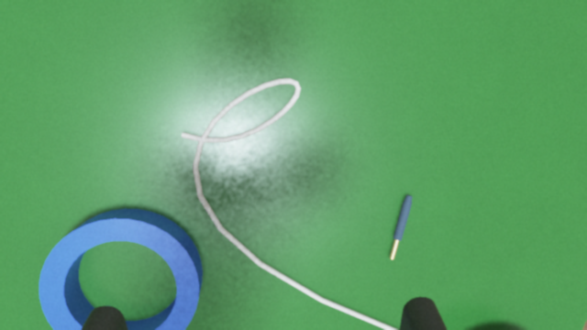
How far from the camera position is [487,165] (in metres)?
0.308

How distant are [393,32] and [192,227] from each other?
214 millimetres

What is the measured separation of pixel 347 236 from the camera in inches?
11.90

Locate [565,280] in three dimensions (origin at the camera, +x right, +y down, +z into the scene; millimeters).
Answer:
(249, 106, 338)

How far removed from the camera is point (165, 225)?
0.880 ft

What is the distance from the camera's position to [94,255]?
278 mm

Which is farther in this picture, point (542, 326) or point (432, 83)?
point (542, 326)

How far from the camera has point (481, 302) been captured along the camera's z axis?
1.083ft

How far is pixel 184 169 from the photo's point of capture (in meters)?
0.276

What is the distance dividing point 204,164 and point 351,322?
183mm

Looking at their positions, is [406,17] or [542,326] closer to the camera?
[406,17]

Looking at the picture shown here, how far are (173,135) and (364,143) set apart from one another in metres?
0.145

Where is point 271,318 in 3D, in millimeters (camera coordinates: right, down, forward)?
(-19, 127, 306)

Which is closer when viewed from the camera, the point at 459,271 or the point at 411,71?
the point at 411,71

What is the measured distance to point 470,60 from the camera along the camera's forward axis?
291mm

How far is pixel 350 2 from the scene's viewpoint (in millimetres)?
271

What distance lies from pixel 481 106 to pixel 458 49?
0.164ft
